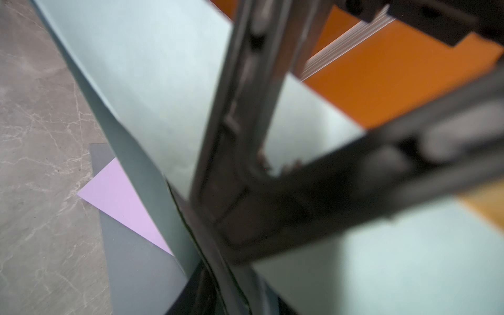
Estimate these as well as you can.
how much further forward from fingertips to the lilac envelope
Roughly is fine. roughly 101 millimetres
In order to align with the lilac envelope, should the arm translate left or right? left
